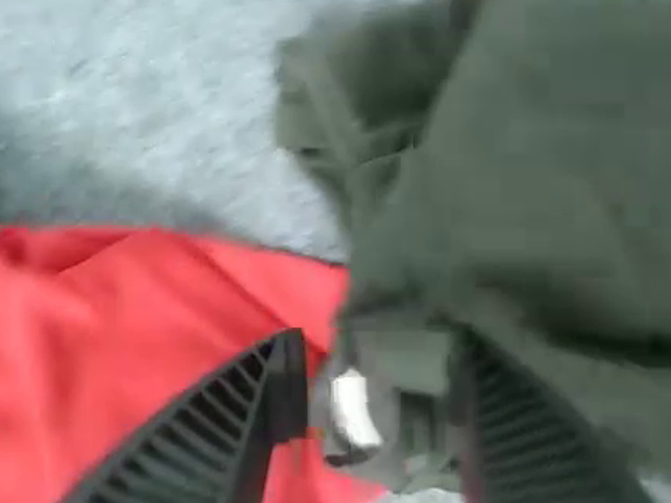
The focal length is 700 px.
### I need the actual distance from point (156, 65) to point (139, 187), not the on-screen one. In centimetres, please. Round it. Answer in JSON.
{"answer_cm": 4}

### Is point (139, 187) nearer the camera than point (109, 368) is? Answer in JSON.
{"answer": false}

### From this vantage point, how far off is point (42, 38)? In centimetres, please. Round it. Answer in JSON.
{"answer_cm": 22}

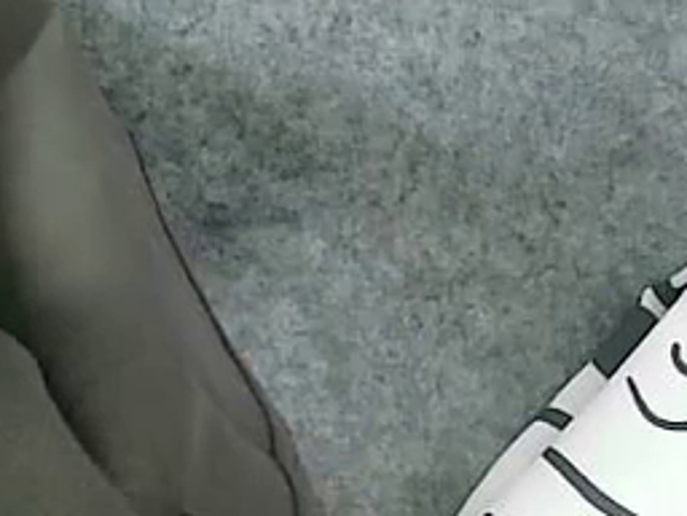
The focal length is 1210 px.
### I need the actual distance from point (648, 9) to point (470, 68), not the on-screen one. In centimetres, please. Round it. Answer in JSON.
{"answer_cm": 5}

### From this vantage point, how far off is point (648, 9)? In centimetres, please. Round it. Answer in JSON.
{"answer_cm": 32}

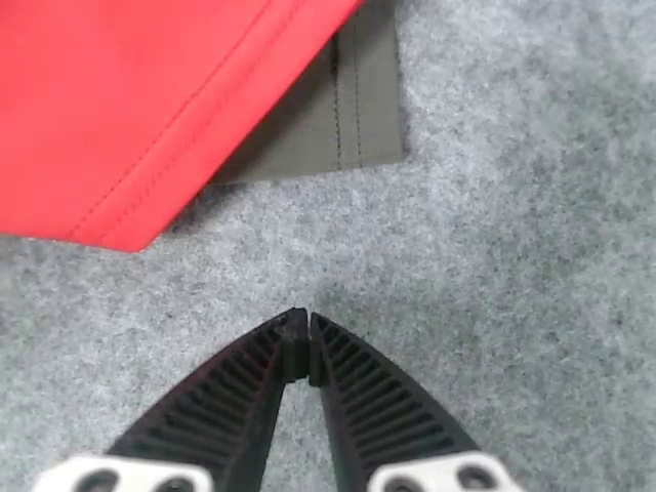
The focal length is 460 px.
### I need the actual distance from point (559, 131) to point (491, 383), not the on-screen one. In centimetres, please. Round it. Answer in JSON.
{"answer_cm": 8}

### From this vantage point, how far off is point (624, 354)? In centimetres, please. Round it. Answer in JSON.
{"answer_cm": 13}

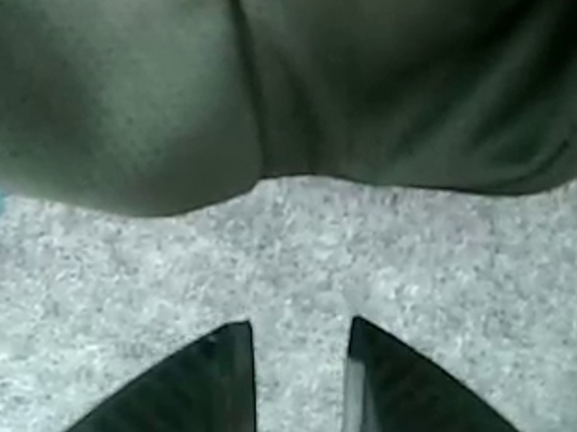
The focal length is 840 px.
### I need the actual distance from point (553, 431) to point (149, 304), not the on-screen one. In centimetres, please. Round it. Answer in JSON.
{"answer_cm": 9}

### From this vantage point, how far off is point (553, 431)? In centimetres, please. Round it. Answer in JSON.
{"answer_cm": 18}

